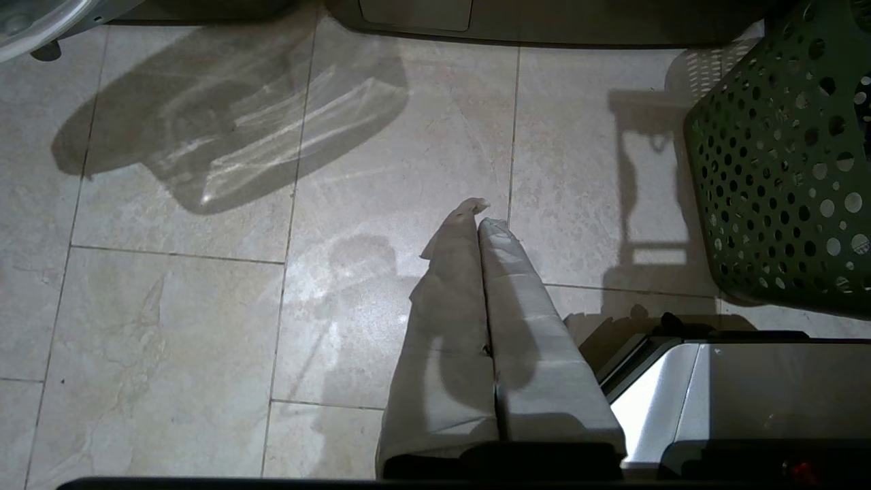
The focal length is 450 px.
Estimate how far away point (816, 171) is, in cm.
45.3
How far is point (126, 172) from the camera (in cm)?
68.9
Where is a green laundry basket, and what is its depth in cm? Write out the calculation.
Location: (778, 124)
Opposite edges: (777, 27), (777, 303)
Size in the image = 303 - 27 = 276 px
Physical size ≈ 32.1 cm
Distance from the camera = focal length · physical size / size in the image = 450 · 32.1 / 276 = 52.3 cm
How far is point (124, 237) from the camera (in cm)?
67.9
